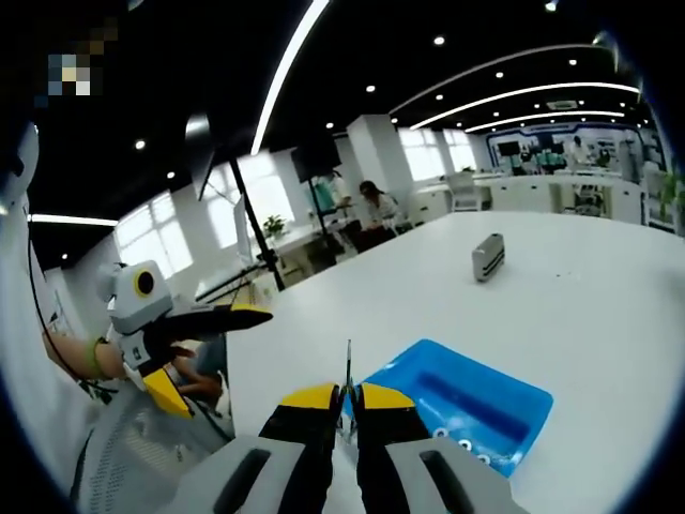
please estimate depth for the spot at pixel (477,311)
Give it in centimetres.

The spot at pixel (477,311) sits about 32.5 cm away.

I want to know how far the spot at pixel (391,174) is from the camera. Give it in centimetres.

That's 381.4 cm.

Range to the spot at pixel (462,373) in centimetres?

19.2 cm.

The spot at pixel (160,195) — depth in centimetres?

Around 307.4 cm.

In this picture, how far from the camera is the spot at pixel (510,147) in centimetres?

Maybe 338.1 cm.

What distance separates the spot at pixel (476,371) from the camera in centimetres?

Somewhere near 17.5 cm.

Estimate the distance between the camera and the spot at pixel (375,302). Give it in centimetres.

I'd say 47.2 cm.

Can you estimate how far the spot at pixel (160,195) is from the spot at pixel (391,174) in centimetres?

Looks like 449.0 cm.

